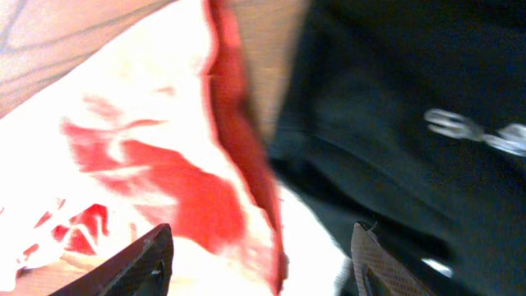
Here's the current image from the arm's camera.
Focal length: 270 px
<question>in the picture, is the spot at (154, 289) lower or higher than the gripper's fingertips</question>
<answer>lower</answer>
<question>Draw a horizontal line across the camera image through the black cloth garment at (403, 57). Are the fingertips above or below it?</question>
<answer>below</answer>
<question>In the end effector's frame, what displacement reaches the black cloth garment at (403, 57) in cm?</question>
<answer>right: 6.6 centimetres / up: 5.7 centimetres / forward: 5.8 centimetres</answer>
